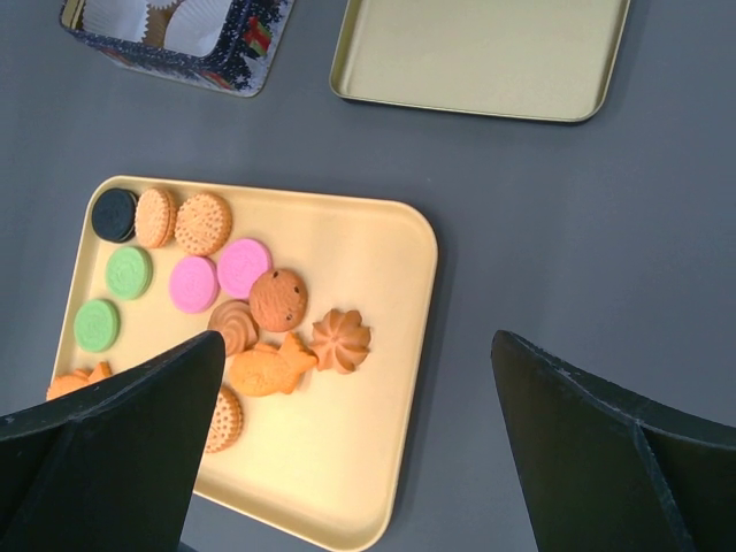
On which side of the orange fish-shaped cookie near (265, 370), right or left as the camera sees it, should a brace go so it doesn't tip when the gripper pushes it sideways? left
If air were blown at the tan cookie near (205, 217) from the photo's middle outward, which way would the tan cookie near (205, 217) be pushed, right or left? left
